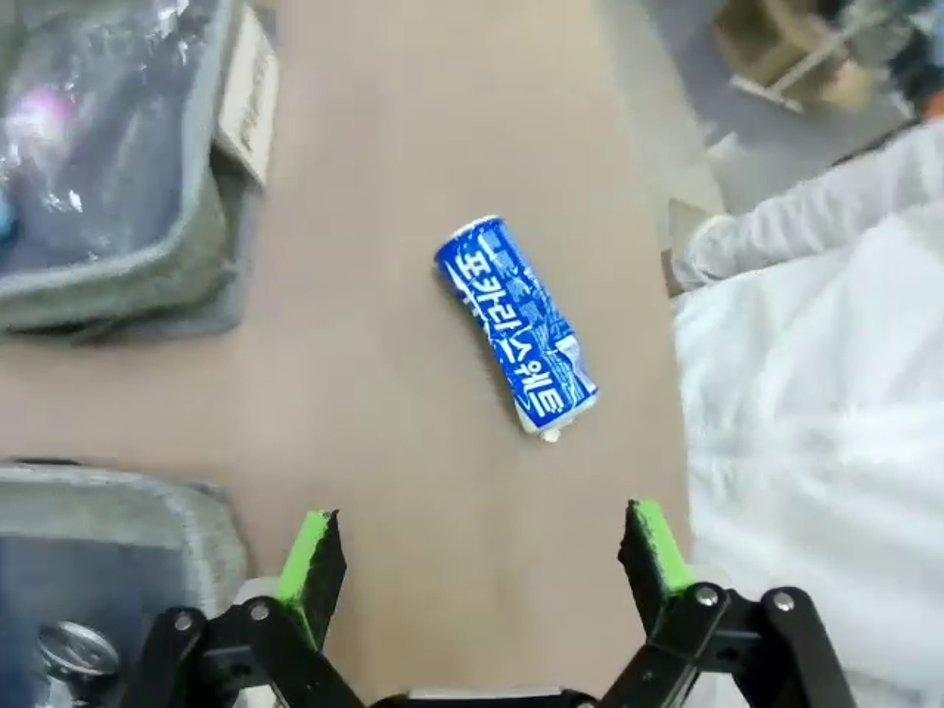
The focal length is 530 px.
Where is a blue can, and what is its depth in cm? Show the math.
Position in the image: (533, 339)
Opposite edges: (467, 225), (570, 419)
Apparent span = sqrt((570 - 467)**2 + (419 - 225)**2) = 220 px
Physical span ~ 12.6 cm
Depth = focal length * physical span / apparent span = 530 * 12.6 / 220 = 30.4 cm
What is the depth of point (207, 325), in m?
0.285
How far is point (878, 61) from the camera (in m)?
1.613
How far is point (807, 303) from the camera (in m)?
0.313
